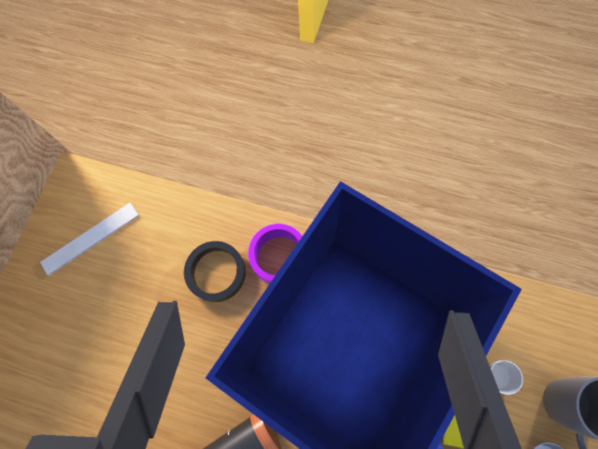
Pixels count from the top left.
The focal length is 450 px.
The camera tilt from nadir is 17 deg.
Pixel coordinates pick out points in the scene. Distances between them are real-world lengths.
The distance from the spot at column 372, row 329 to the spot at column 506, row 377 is 21.3 cm.
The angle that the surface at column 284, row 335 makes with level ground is 0 deg.
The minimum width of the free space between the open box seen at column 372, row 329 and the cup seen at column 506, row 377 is 7.5 cm.
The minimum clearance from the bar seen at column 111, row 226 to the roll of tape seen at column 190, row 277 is 12.7 cm.
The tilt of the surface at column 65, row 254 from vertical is 89 deg.
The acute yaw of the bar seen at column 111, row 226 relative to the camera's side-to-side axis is 36 deg.
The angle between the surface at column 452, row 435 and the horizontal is 0 deg.
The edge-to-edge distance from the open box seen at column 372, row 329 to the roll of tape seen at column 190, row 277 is 8.0 cm.
